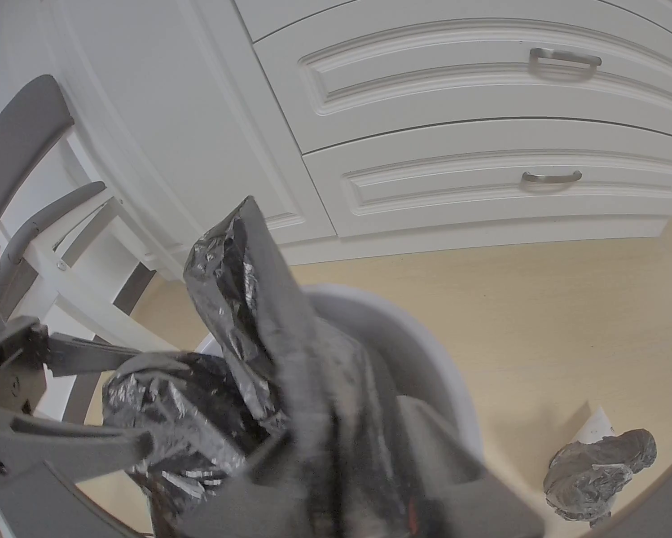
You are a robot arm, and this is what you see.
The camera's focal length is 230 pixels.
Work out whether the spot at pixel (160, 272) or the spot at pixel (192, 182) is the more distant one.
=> The spot at pixel (160, 272).
